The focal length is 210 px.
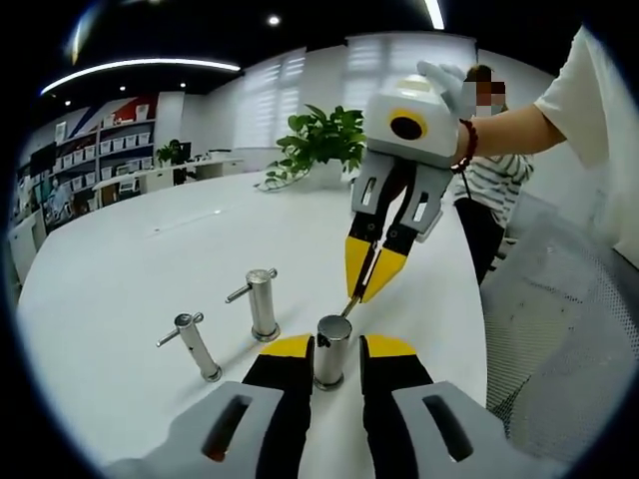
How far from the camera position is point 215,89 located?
3521 mm

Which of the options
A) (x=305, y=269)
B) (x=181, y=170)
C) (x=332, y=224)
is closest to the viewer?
(x=305, y=269)

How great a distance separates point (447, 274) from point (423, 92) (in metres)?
0.286

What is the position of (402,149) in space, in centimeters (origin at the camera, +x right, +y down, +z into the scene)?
(5.5, -7.5, 14.9)

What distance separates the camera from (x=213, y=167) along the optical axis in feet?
9.544

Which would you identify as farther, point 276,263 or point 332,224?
point 332,224

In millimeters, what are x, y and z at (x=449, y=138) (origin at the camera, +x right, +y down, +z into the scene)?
(82, -75, 120)

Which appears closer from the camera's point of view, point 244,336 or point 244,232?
point 244,336

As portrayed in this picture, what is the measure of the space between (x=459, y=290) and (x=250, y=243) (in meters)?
0.345

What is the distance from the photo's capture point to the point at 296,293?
0.788 feet

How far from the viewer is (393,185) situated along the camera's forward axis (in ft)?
0.591

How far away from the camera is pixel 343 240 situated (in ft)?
1.281

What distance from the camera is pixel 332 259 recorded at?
1.057 ft

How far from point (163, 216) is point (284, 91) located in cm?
333.7

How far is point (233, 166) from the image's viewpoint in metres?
2.895

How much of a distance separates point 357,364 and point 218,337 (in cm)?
13.0

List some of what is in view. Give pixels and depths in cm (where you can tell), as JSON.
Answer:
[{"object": "counter", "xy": [131, 268]}, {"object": "fitted cotter pin", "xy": [240, 292], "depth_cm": 13.8}]

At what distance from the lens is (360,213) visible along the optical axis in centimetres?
17.0
